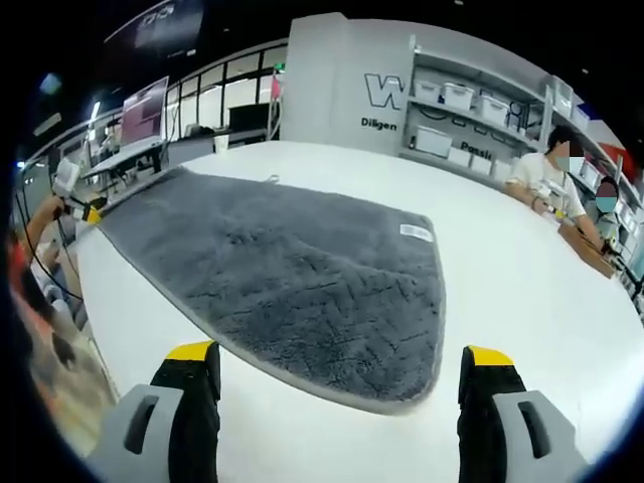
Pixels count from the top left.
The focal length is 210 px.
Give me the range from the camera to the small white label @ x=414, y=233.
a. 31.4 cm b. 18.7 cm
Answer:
a
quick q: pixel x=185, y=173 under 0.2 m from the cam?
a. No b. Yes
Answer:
a
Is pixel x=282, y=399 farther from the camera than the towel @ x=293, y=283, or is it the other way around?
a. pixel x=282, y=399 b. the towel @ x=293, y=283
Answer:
b
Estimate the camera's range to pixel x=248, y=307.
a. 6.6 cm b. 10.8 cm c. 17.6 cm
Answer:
c
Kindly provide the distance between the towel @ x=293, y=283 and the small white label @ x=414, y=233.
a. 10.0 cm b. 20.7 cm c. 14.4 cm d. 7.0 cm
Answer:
b
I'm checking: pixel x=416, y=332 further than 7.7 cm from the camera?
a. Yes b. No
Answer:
a
